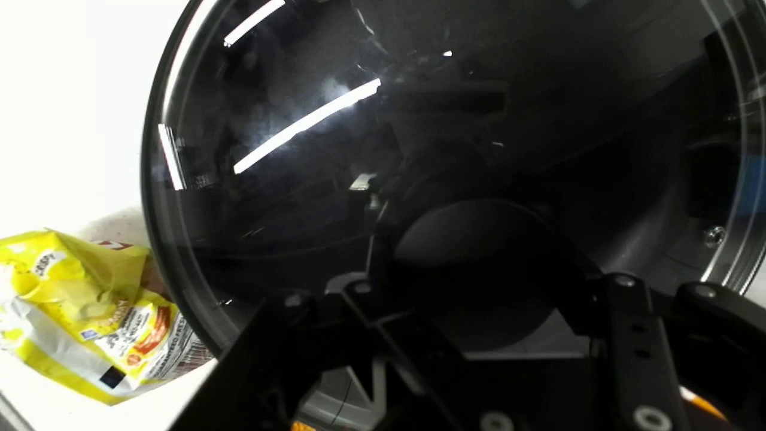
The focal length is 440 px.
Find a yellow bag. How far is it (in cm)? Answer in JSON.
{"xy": [90, 312], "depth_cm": 22.3}
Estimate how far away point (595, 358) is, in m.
0.097
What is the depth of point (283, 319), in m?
0.108
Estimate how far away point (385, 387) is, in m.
0.104
